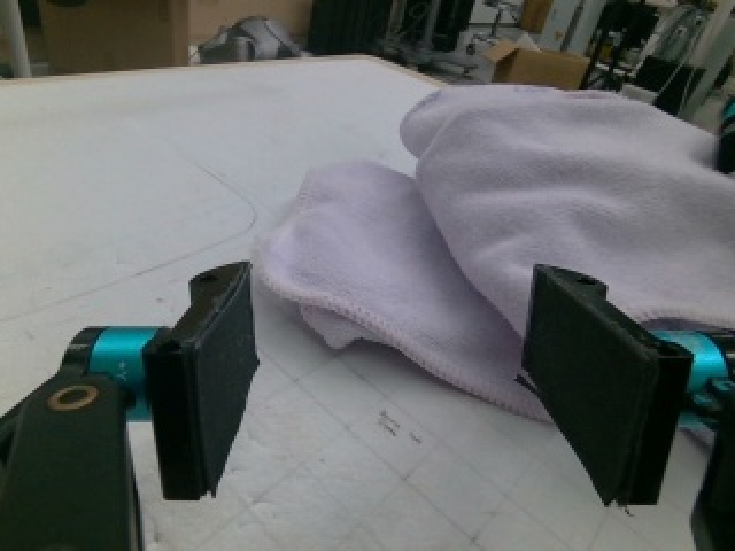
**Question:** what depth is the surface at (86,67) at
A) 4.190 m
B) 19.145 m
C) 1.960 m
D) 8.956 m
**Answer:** C) 1.960 m

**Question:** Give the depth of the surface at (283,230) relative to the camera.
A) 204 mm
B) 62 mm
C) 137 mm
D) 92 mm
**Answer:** A) 204 mm

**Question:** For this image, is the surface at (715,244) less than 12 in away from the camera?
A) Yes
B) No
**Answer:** A) Yes

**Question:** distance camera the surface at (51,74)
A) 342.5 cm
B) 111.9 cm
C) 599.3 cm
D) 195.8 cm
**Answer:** D) 195.8 cm

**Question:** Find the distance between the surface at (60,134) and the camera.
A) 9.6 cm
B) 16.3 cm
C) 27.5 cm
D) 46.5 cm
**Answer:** C) 27.5 cm

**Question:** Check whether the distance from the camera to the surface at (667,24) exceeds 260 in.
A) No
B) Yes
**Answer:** A) No

